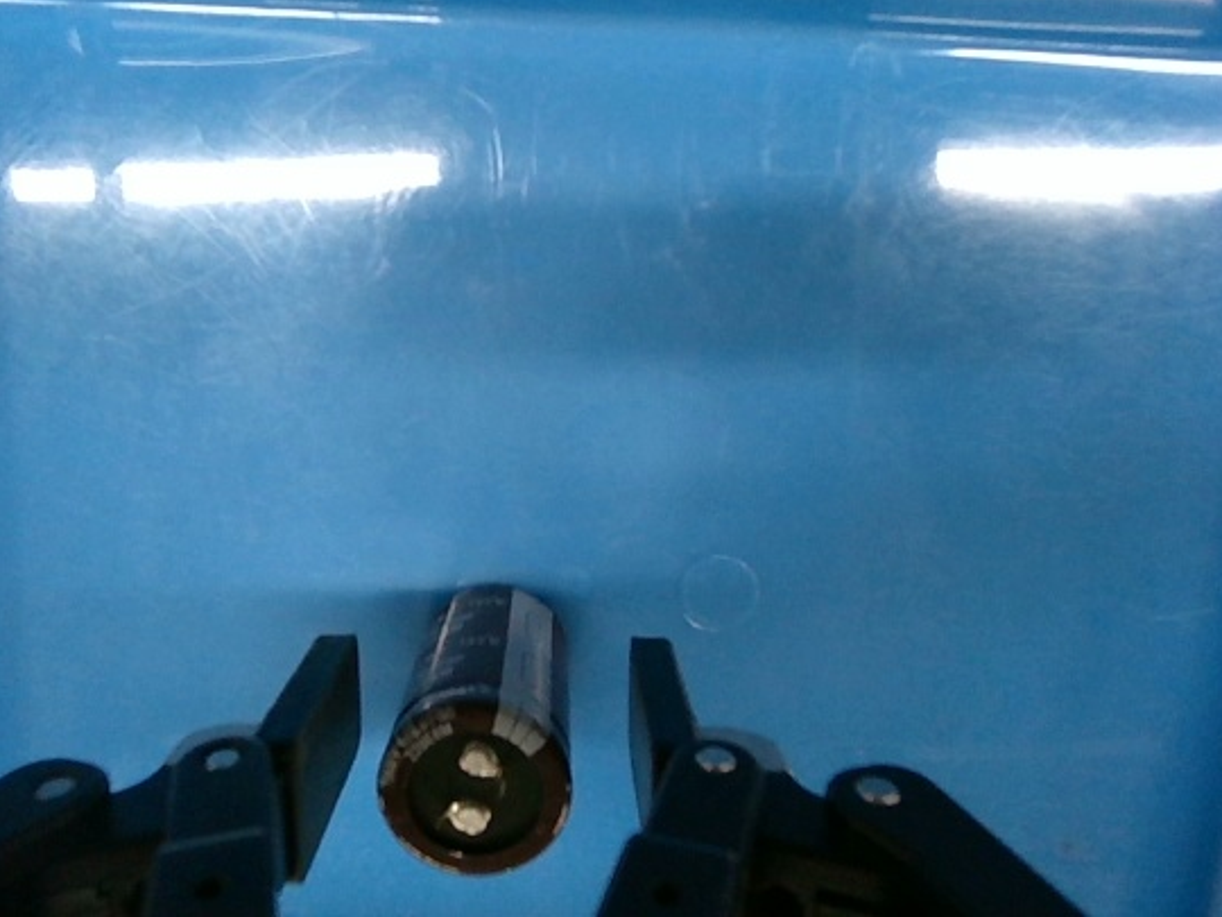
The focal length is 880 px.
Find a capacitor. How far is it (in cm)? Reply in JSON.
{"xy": [476, 786], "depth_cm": 13.5}
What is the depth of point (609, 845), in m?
0.189
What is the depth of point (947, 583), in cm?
17.8
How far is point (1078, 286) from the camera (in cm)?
16.7
